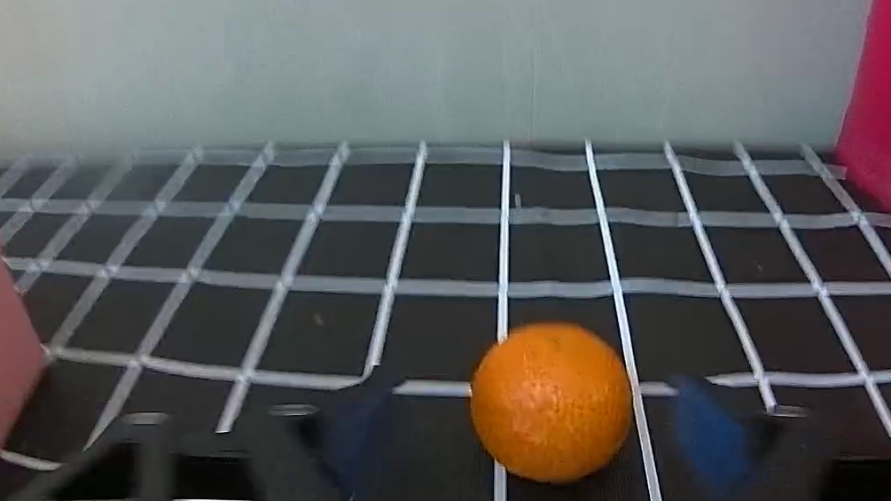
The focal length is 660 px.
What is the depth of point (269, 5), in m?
0.314
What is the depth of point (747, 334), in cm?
20.9
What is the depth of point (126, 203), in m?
0.266
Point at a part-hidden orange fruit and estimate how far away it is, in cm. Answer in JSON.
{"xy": [548, 390], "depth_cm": 14.4}
